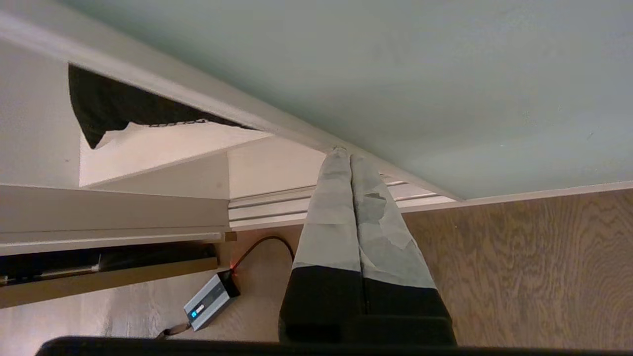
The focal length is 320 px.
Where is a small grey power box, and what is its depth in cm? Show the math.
Location: (218, 293)
Edge pixels: (201, 288), (222, 310)
Size in the image = √((222 - 201)² + (310 - 288)²) = 30 px
Physical size ≈ 11.1 cm
Distance = focal length · physical size / size in the image = 320 · 11.1 / 30 = 118.4 cm
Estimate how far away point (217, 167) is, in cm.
104.0
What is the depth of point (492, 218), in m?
0.80
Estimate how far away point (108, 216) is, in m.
0.73
